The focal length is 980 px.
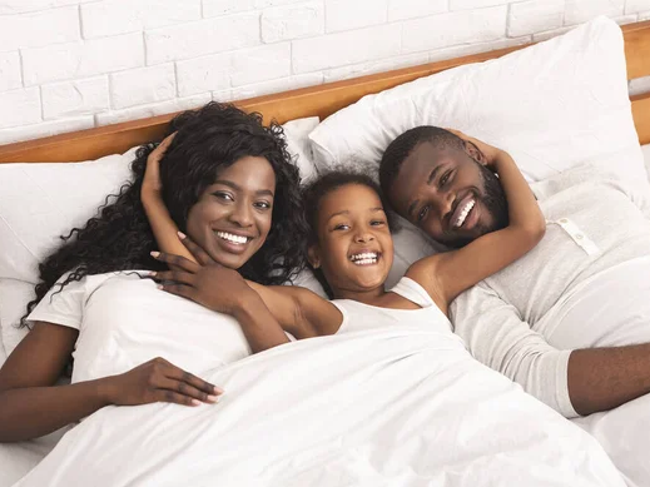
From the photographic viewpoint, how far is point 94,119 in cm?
205

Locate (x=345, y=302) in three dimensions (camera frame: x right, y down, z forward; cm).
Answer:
(4, 11, 191)

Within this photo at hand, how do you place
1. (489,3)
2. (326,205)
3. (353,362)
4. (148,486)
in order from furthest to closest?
(489,3), (326,205), (353,362), (148,486)

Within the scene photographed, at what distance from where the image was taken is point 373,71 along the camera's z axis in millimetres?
2311

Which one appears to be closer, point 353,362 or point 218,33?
point 353,362

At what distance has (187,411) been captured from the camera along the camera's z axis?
1499mm

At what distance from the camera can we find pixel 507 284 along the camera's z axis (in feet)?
6.50

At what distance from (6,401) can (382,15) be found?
1207 mm

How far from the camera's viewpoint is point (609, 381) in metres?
1.69

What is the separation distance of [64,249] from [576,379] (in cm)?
97

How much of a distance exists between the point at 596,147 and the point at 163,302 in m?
1.12

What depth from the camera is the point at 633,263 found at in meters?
1.90

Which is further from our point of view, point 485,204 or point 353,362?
point 485,204

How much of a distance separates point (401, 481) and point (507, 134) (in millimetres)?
1050

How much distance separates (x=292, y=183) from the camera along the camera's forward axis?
1959 mm

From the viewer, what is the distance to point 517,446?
147cm

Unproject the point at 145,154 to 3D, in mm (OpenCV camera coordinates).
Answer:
(-359, -178, 1957)

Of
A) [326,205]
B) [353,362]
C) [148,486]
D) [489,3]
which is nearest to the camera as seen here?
[148,486]

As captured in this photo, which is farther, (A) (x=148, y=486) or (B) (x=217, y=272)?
(B) (x=217, y=272)

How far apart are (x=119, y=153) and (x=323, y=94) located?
48 cm

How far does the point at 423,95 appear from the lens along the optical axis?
220 centimetres

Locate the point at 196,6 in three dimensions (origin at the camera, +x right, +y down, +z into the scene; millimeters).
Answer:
(-269, -494, 2039)

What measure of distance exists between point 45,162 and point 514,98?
1.04 m
